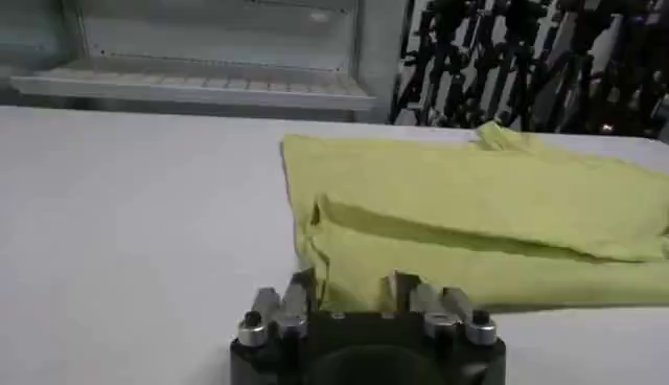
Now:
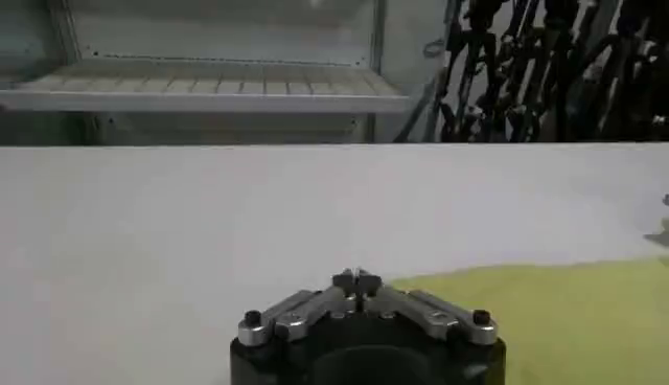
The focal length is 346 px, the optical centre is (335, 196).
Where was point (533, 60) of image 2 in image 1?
[495, 71]
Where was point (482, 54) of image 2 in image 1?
[447, 64]
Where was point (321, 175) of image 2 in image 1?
[266, 136]
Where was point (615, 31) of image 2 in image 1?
[569, 49]
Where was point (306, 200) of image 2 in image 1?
[248, 149]
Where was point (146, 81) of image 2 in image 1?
[145, 75]
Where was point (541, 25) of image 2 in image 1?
[503, 40]
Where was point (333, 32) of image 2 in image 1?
[317, 41]
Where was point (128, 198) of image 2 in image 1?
[114, 140]
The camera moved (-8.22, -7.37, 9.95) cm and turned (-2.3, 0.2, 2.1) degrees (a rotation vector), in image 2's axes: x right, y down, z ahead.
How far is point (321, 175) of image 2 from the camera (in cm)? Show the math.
In image 1: (266, 136)
Lens distortion: small
Without the rotation = (266, 136) rotated by (2.3, -0.2, -2.1) degrees = (262, 124)
Disparity in x = 262 - 321 = -59 px
Pixels from centre = 262 - 335 = -73 px
Depth = (focal length * move right - pixels from centre * move ahead) / disparity = (346 * (-8.22) - (-73) * 9.95) / (-59) = (-2844.12 - (-726.35)) / (-59) = -2117.77 / (-59) = 35.9 cm
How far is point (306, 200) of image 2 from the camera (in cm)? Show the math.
In image 1: (248, 149)
Lens distortion: small
Without the rotation = (248, 149) rotated by (2.3, -0.2, -2.1) degrees = (244, 138)
Disparity in x = 244 - 306 = -62 px
Pixels from centre = 244 - 335 = -91 px
Depth = (focal length * move right - pixels from centre * move ahead) / disparity = (346 * (-8.22) - (-91) * 9.95) / (-62) = (-2844.12 - (-905.45)) / (-62) = -1938.67 / (-62) = 31.3 cm
